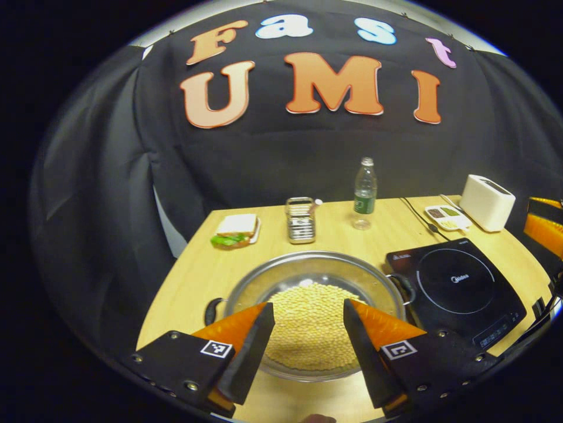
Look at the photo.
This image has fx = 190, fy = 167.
what depth is point (220, 151) at
A: 0.700 m
B: 0.484 m
C: 1.013 m
D: 1.466 m
A: 0.700 m
Say whether the pot at (312, 293) is located less than 0.2 m from the camera that shot this.
A: Yes
B: No
B: No
camera to the table at (189, 276) distance pls
A: 0.118 m
B: 0.417 m
C: 0.222 m
D: 0.063 m
B: 0.417 m
